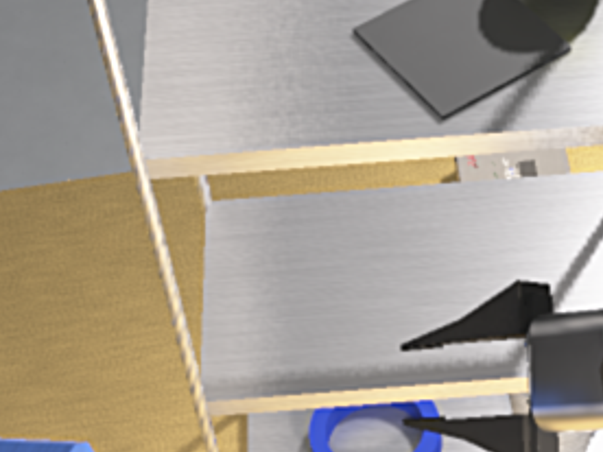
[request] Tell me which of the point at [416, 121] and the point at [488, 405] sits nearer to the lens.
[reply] The point at [416, 121].
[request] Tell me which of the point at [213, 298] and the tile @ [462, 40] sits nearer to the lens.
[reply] The tile @ [462, 40].
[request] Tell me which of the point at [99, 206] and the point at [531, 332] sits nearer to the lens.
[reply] The point at [531, 332].
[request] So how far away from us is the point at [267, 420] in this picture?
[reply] 1.46 meters.
